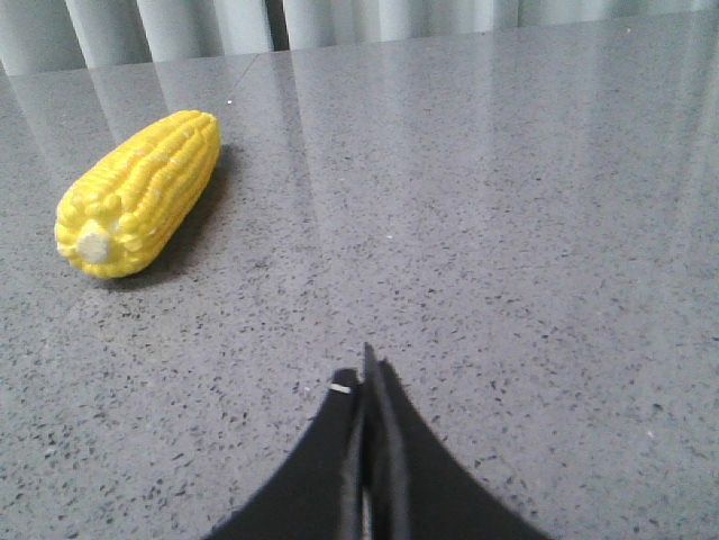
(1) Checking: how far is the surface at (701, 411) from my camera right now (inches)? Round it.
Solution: Estimated at 7 in.
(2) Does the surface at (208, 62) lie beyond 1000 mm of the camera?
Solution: no
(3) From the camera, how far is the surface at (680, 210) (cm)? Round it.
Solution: Its depth is about 28 cm.
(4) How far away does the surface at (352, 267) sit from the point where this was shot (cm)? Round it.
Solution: Roughly 26 cm.
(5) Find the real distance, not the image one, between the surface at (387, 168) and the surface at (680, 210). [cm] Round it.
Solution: Around 17 cm.
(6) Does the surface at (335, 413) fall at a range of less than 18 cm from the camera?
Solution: yes
